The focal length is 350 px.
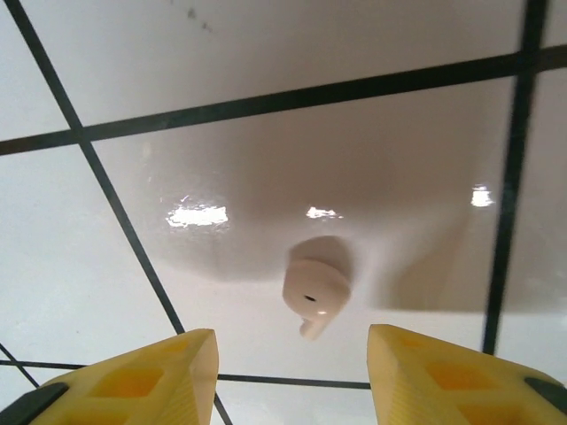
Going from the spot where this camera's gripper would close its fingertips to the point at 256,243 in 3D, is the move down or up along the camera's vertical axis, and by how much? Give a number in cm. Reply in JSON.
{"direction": "up", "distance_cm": 2.7}

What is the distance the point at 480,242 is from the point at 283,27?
0.065 metres

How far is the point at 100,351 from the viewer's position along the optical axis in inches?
5.70

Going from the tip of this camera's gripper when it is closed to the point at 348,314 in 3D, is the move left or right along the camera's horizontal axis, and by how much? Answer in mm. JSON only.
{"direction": "right", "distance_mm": 17}

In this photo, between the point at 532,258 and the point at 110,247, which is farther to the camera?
the point at 110,247

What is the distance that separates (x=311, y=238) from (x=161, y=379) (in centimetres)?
4.7

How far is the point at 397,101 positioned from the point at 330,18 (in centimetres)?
2.0

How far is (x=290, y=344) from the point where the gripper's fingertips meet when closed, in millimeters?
26

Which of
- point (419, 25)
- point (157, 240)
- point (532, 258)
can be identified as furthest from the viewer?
point (157, 240)

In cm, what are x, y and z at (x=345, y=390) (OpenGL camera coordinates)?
(2.3, -6.3, -12.5)

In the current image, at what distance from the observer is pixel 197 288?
0.365 ft

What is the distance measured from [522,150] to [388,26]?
0.037 metres

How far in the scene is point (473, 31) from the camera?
0.061 m

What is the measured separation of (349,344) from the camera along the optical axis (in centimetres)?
11.2

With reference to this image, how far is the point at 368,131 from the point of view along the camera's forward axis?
0.074 m

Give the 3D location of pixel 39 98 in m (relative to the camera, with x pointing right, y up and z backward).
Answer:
(-0.060, 0.029, -0.085)

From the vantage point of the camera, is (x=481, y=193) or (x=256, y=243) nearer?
(x=481, y=193)

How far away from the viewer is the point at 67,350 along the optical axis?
150 millimetres

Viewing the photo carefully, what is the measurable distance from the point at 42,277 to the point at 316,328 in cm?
10.0

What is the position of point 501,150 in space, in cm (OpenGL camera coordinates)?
(4.4, 1.3, -7.0)

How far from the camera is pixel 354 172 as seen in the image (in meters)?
0.079

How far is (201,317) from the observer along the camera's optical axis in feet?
0.390

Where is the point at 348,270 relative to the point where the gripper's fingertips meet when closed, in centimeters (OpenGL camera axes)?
(1.6, 2.0, -0.2)

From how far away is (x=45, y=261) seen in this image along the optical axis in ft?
0.392

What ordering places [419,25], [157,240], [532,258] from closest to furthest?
1. [419,25]
2. [532,258]
3. [157,240]

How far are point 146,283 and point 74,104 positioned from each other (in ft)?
0.193
